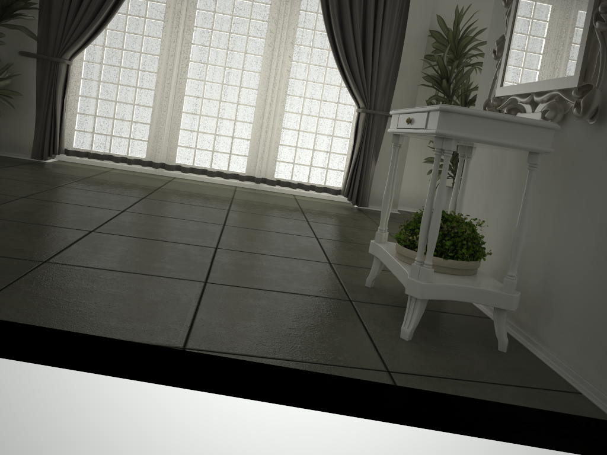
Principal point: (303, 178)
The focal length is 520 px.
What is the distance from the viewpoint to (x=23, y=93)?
15.8 feet

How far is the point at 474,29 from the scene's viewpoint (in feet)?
16.9

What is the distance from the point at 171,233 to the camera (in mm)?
2813

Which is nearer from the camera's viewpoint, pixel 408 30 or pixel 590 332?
pixel 590 332

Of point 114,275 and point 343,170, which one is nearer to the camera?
point 114,275

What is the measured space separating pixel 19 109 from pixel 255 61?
7.28 feet

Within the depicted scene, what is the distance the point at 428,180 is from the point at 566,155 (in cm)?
368

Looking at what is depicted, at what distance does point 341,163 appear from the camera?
16.5 ft

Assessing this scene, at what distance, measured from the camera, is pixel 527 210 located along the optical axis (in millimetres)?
1771

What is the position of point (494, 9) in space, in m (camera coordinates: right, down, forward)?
(0.98, -0.86, 2.67)

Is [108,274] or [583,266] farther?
[108,274]

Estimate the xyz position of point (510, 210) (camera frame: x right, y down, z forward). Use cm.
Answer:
(88, 14, 222)

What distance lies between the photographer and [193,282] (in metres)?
2.04

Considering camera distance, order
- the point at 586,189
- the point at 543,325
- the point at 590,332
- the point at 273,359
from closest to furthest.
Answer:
the point at 273,359, the point at 590,332, the point at 586,189, the point at 543,325

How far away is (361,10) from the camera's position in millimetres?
4809

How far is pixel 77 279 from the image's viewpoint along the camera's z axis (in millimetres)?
1867

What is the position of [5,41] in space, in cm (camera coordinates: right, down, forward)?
(-270, -124, 475)

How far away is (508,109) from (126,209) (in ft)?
7.48

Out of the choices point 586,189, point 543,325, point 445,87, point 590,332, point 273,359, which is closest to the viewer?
point 273,359

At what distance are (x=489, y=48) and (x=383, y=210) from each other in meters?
1.05

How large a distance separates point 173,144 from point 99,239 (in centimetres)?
251

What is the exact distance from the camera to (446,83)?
4629 millimetres

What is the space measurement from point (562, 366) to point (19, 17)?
4.75 metres
